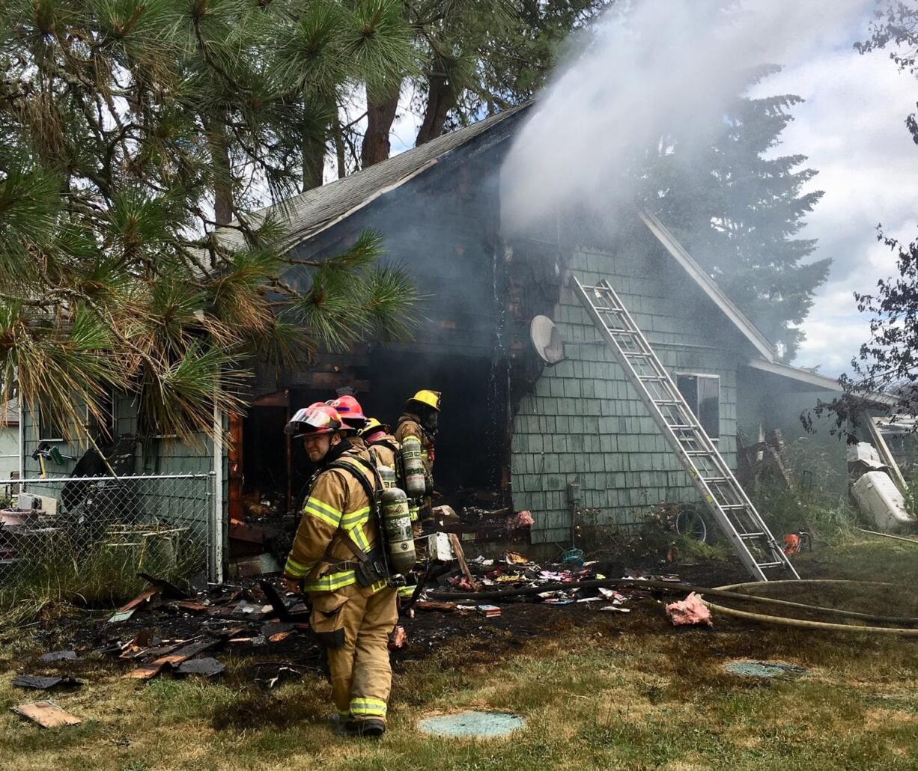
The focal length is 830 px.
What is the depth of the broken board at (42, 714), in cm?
430.1
